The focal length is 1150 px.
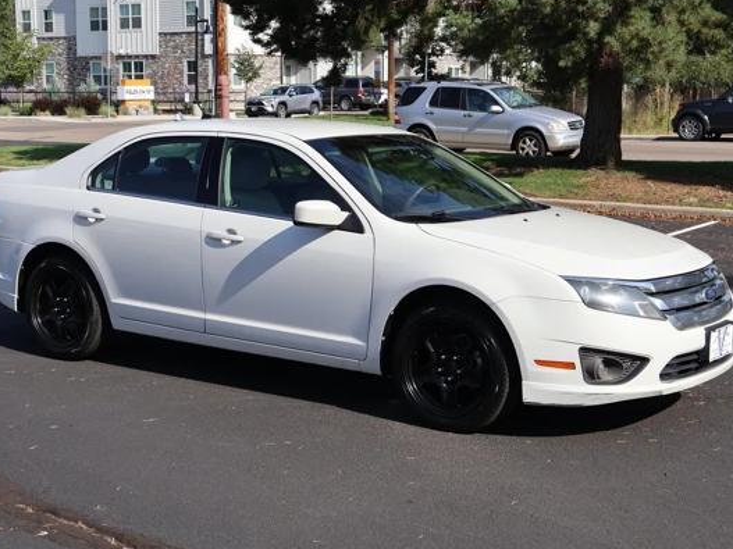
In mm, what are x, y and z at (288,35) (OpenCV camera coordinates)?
(-1503, -4617, 22219)

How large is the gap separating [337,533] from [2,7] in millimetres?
75180

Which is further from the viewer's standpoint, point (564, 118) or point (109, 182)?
point (564, 118)

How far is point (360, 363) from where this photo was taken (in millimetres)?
6343

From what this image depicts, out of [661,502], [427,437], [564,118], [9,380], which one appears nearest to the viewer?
[661,502]

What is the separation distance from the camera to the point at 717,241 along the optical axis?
1354 cm

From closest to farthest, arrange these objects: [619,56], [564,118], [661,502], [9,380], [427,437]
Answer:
[661,502] < [427,437] < [9,380] < [619,56] < [564,118]

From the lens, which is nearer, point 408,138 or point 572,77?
point 408,138

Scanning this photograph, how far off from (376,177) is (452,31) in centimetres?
1260

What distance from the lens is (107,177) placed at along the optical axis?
295 inches

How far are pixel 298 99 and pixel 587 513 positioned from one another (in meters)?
54.1

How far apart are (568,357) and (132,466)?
2198 mm

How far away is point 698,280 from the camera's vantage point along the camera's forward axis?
6068mm

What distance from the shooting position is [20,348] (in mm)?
8143

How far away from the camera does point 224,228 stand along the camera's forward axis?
22.2 ft

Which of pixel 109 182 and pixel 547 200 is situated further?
pixel 547 200

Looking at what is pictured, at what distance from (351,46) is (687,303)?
53.6 ft

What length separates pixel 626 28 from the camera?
53.6ft

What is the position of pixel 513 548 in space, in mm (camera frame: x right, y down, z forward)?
(583, 1084, 4570)

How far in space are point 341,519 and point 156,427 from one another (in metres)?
1.72

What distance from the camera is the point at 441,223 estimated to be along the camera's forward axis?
6.30 meters

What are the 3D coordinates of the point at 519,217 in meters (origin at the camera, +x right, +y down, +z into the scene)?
(0.88, -0.33, 6.60)

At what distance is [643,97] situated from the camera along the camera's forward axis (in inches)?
1583
